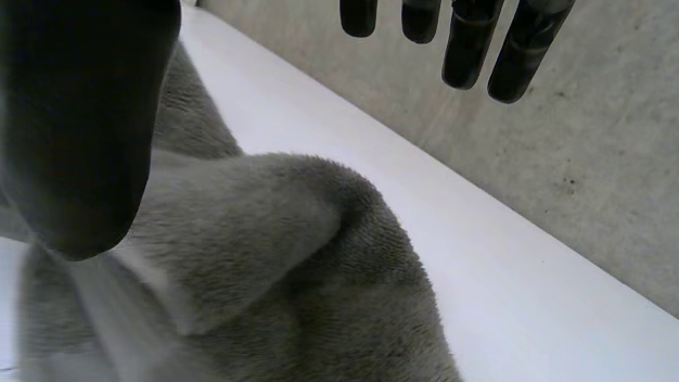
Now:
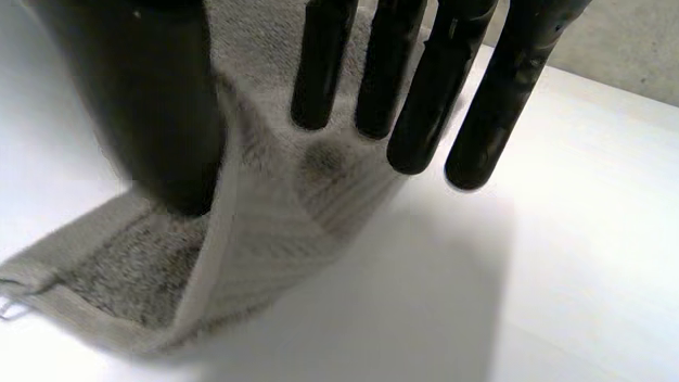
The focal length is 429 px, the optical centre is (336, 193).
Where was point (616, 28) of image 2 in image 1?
[661, 246]
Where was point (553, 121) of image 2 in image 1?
[579, 346]
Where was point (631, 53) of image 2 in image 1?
[673, 274]
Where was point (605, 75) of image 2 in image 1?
[642, 285]
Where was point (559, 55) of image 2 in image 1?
[598, 252]
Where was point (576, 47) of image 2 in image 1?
[617, 250]
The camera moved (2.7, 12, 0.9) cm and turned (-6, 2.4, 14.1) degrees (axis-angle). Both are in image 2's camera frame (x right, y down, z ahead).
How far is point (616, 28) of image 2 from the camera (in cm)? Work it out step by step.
Same point in image 1: (661, 246)
Lens distortion: small
Without the rotation = (661, 246) rotated by (6, -2.4, -14.1) degrees = (632, 124)
Parallax in y = 124 - 28 = 96 px
Pixels from centre = 124 - 193 = -69 px
Depth = (focal length * move down - pixels from centre * move ahead) / parallax = (429 * 12 - (-69) * 0.9) / 96 = (5148 - (-62.1)) / 96 = 5210.1 / 96 = 54.3 cm
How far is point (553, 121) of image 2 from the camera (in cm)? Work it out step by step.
Same point in image 1: (579, 346)
Lens distortion: small
Without the rotation = (579, 346) rotated by (6, -2.4, -14.1) degrees = (574, 237)
Parallax in y = 237 - 121 = 116 px
Pixels from centre = 237 - 193 = 44 px
Depth = (focal length * move down - pixels from centre * move ahead) / parallax = (429 * 12 - 44 * 0.9) / 116 = (5148 - 39.6) / 116 = 5108.4 / 116 = 44.0 cm
